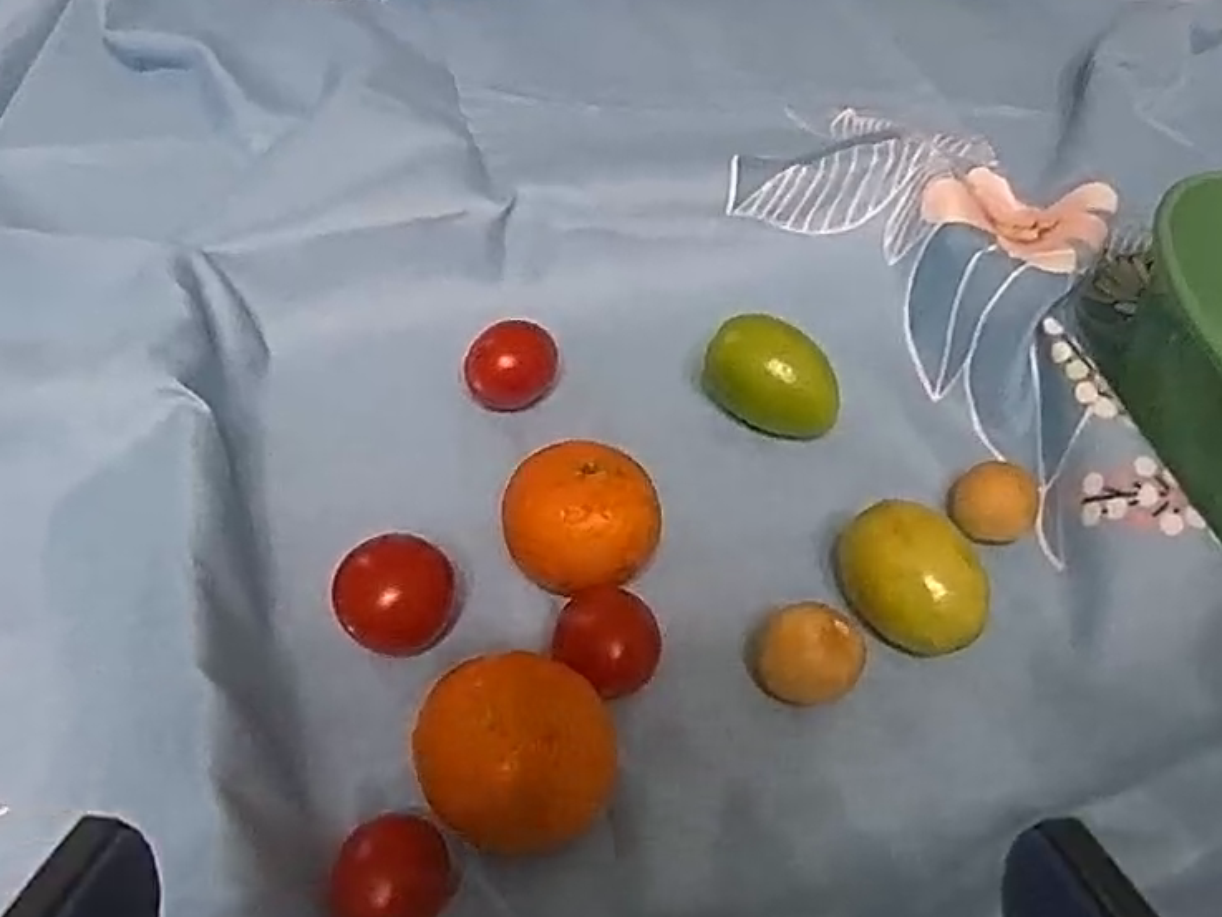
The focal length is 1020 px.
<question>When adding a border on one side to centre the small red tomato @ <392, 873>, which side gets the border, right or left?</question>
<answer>left</answer>
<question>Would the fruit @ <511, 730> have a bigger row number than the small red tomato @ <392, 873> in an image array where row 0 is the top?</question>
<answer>no</answer>
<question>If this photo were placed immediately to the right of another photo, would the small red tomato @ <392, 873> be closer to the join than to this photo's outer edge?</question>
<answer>yes</answer>
